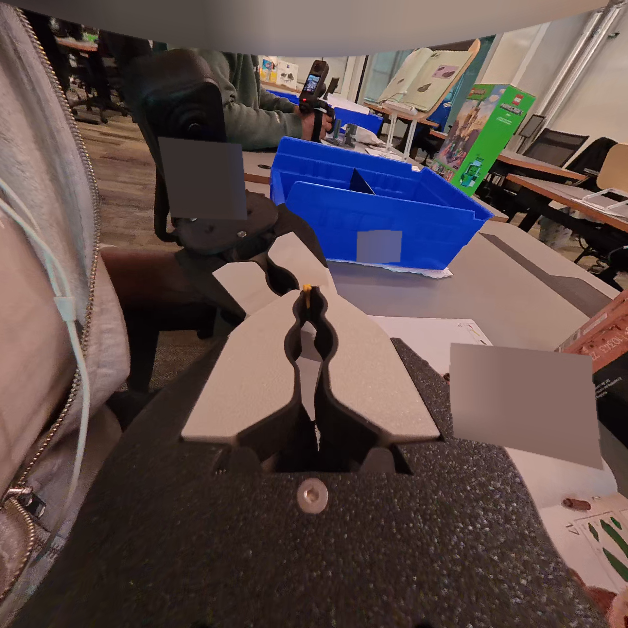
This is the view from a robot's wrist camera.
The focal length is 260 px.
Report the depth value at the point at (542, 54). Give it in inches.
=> Around 158.8in.
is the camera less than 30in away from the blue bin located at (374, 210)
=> Yep.
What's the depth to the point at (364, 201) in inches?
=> Around 12.5in.
